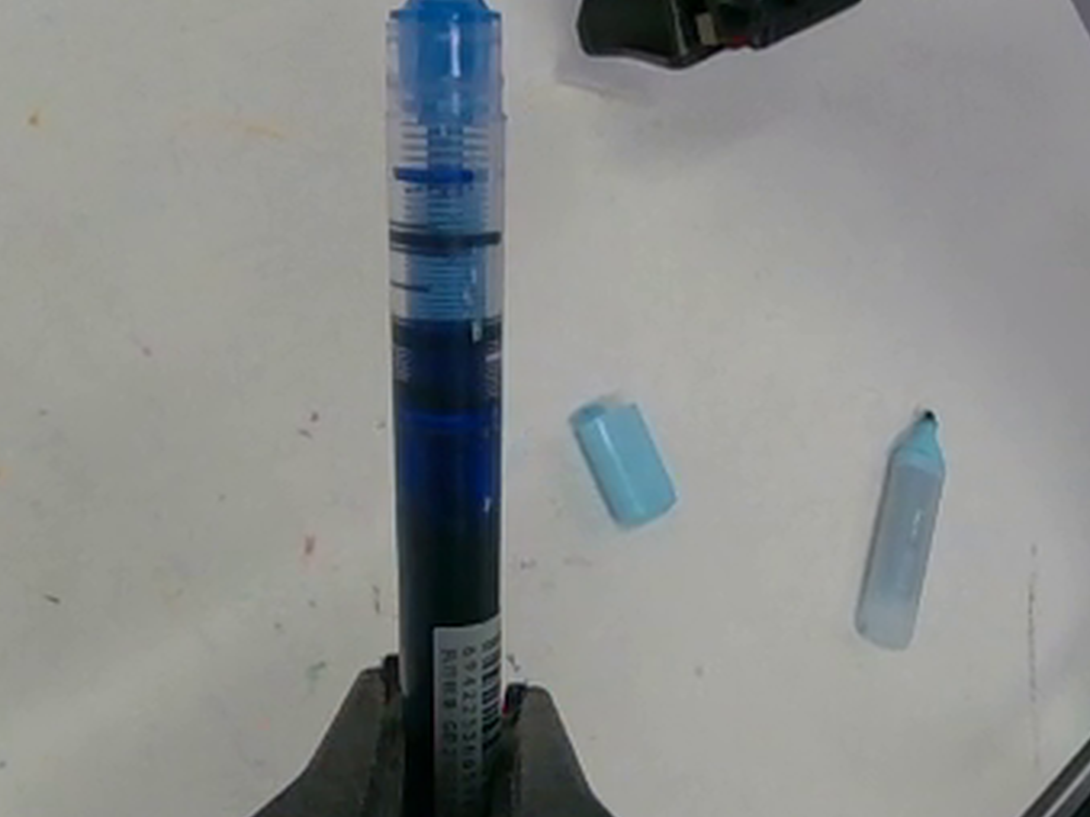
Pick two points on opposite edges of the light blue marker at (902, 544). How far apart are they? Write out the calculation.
Actual span ~ 10.2 cm
Edge pixels: (880, 646), (931, 413)
Apparent span = sqrt((931 - 880)**2 + (646 - 413)**2) = 239 px
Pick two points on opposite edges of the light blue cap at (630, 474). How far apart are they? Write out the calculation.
Actual span ~ 4.5 cm
Edge pixels: (599, 403), (651, 520)
Apparent span = sqrt((651 - 599)**2 + (520 - 403)**2) = 128 px
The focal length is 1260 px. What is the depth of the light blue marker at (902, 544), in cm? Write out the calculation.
Depth = focal length * actual span / apparent span = 1260 * 10.2 / 239 = 53.8 cm
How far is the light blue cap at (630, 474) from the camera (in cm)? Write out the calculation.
Depth = focal length * actual span / apparent span = 1260 * 4.5 / 128 = 44.3 cm
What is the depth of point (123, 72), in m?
0.39
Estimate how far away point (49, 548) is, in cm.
35.6
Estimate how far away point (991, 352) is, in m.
0.56
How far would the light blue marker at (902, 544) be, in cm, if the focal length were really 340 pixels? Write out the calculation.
Depth = focal length * actual span / apparent span = 340 * 10.2 / 239 = 14.5 cm
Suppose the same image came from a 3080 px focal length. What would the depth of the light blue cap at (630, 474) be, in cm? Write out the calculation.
Depth = focal length * actual span / apparent span = 3080 * 4.5 / 128 = 108.3 cm
